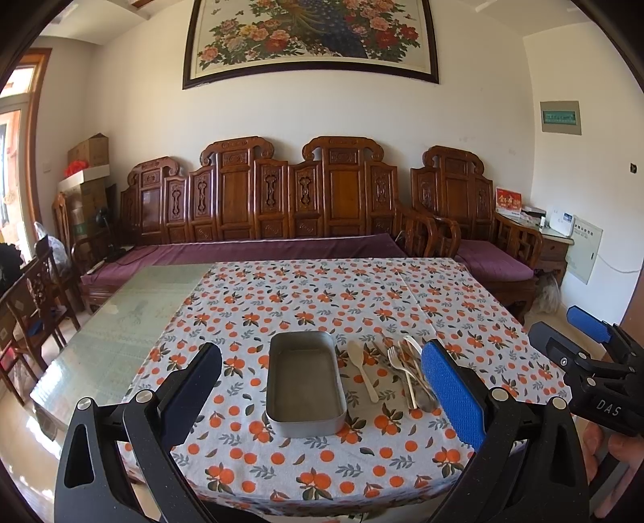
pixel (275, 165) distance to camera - 1455 mm.
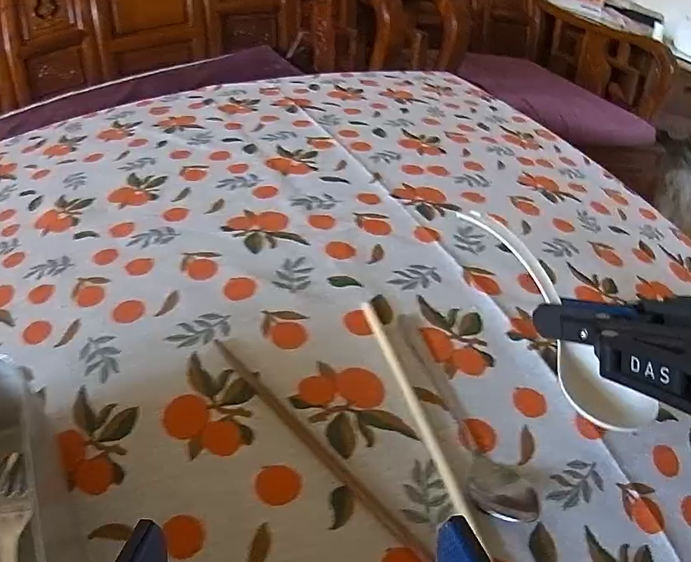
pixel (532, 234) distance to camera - 391 mm.
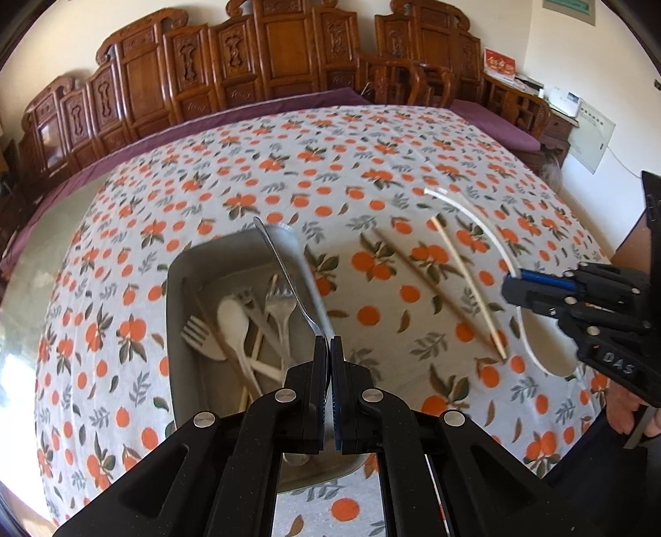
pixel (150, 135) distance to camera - 936 mm.
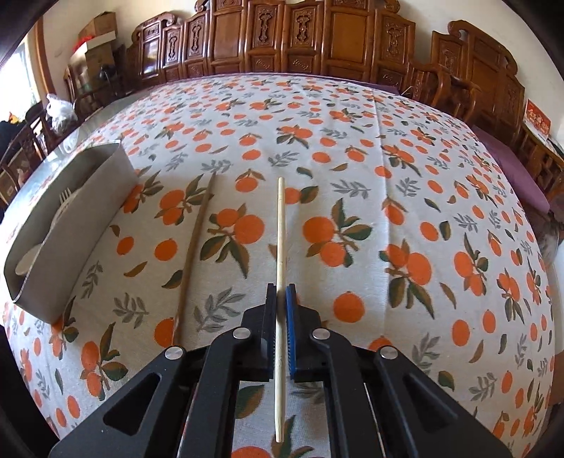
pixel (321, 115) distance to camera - 295 mm.
